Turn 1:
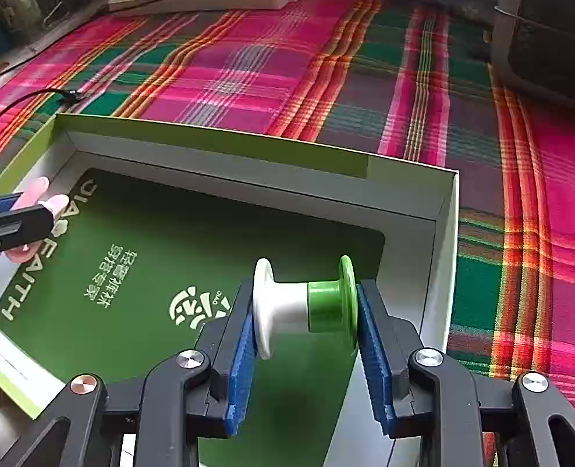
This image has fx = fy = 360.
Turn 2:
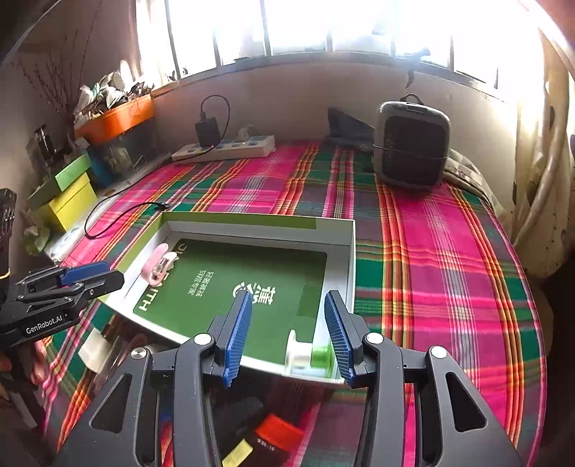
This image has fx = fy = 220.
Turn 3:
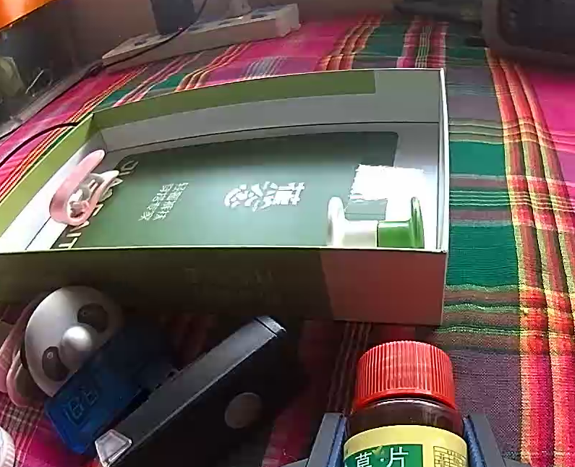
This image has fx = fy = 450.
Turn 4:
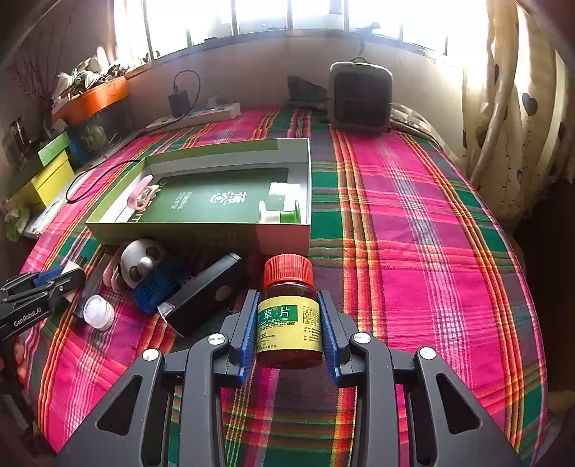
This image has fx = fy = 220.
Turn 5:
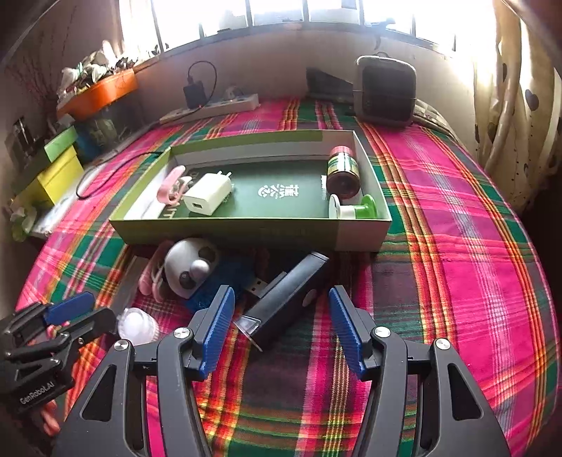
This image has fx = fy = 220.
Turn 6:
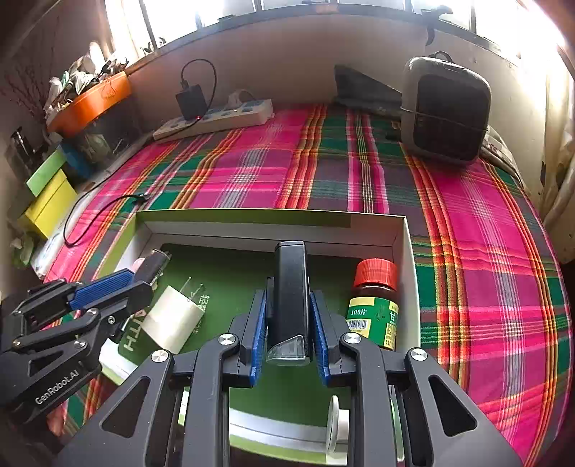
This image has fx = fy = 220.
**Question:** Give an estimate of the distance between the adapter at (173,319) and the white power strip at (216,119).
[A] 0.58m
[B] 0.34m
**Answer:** [B]

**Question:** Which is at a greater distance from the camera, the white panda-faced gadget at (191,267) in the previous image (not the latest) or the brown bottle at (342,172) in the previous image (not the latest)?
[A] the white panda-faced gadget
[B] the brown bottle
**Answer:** [B]

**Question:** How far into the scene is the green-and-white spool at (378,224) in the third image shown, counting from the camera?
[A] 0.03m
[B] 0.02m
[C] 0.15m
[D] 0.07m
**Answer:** [C]

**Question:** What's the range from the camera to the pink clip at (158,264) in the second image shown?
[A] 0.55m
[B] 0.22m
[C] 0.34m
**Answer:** [B]

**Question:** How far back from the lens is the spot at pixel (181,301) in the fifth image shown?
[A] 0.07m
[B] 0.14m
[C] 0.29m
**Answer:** [B]

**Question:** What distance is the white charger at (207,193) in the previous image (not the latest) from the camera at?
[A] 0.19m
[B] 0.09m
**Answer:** [A]

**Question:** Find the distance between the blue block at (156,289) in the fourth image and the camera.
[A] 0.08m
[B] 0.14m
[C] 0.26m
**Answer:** [B]

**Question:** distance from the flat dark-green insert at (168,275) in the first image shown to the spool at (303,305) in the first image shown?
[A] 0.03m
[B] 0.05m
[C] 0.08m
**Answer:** [C]

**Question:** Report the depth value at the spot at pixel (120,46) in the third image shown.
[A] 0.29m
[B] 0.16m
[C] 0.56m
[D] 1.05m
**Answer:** [C]

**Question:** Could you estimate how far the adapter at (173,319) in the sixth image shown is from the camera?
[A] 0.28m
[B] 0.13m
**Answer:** [B]

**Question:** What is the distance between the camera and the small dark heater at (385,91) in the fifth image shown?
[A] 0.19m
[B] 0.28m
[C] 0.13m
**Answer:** [B]

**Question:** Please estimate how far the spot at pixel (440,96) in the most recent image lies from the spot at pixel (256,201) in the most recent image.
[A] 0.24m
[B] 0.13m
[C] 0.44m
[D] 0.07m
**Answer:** [A]

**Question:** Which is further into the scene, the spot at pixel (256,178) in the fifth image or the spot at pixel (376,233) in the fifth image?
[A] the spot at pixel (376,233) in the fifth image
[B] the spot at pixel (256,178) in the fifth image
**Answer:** [B]

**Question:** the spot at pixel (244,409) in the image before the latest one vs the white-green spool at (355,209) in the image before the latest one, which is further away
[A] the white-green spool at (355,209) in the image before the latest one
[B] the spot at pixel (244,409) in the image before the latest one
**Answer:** [A]

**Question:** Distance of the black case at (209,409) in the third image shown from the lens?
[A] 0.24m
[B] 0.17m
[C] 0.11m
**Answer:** [C]

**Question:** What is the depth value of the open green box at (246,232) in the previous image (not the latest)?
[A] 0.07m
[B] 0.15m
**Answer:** [B]

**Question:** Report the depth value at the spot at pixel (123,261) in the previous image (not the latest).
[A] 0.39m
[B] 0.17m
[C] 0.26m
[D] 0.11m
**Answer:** [B]

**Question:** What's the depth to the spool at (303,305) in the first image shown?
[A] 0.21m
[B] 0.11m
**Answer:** [B]

